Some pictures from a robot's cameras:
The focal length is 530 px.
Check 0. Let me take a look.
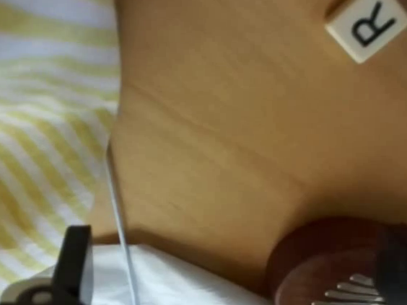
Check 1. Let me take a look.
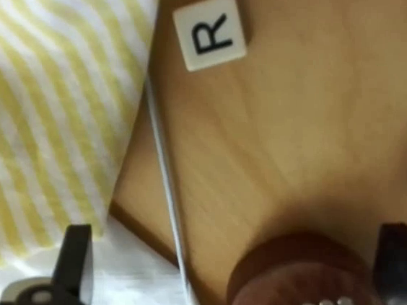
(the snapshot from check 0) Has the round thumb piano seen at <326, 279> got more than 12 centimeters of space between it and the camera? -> yep
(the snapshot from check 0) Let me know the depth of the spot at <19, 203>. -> 16.3 centimeters
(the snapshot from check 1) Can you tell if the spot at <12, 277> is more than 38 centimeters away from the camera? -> nope
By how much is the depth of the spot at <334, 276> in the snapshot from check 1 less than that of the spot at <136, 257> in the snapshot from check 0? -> 3.4 centimeters
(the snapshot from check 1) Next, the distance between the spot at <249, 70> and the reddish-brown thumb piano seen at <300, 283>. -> 7.1 centimeters
